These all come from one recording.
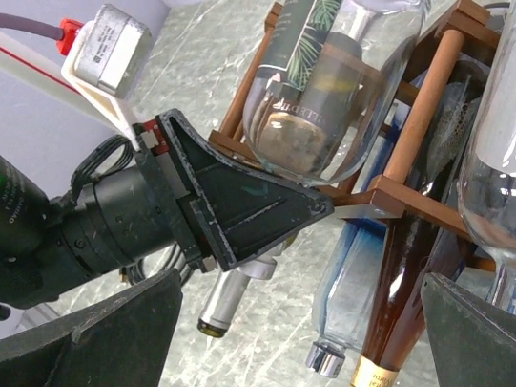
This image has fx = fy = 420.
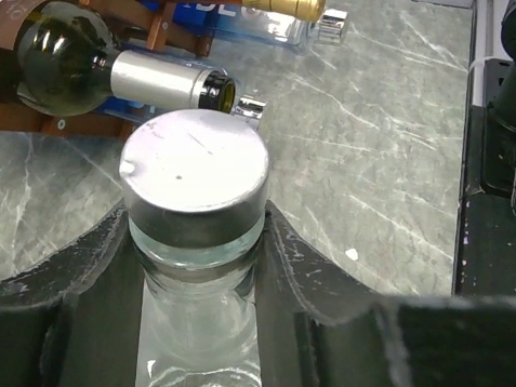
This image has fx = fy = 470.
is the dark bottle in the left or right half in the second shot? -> left
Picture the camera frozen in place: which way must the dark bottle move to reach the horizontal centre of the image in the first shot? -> left
